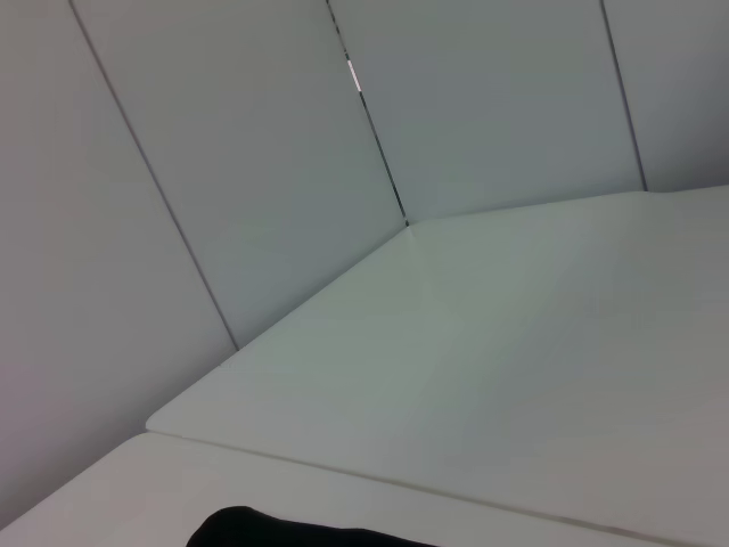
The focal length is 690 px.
For this image, is the pale panelled wall at (286,137) less than 100 inches away from the camera? Write 1 for yes and 0 for no. 1
need distance point (321,484) to the pale panelled wall at (286,137) ~22.7 inches
Estimate, in the real 3D scene, the distance from point (248,503) to point (213,97). ~21.7 inches
Compute the depth of point (409,443) in camera coordinates. ~22.5 inches
Let me know the depth of point (385,113). ~42.7 inches
how much further back is point (248,503) compared to point (431,521) ~4.2 inches
What's the range from the camera to point (213,97)? ~36.1 inches
what depth is point (32,291) at ~30.8 inches
